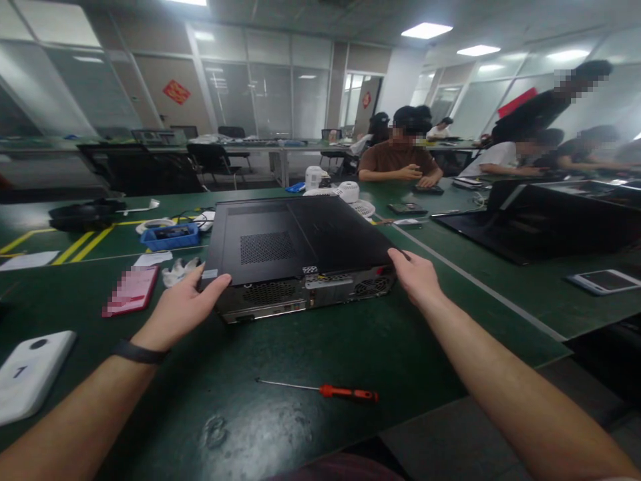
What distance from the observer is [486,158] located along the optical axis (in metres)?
1.743

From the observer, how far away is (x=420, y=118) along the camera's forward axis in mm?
1222

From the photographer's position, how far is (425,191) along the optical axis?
1267 mm

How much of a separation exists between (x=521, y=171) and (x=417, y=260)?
201.5 centimetres

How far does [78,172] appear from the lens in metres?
1.958

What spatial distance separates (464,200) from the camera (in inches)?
45.38

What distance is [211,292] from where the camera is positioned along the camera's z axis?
0.954 feet

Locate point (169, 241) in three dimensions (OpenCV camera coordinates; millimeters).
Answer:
(-445, 5, 607)

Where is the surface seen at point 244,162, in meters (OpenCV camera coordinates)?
(-1.565, -2.136, 4.287)

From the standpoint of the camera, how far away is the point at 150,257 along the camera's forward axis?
587 mm

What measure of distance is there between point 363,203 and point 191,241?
0.648 metres

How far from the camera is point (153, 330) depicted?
24.5cm

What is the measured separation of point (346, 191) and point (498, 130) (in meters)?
2.133

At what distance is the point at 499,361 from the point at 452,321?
0.068 meters

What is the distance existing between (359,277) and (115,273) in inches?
24.87

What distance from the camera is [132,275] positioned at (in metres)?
0.497

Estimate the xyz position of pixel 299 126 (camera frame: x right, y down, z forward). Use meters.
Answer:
(-0.703, -4.906, 6.880)
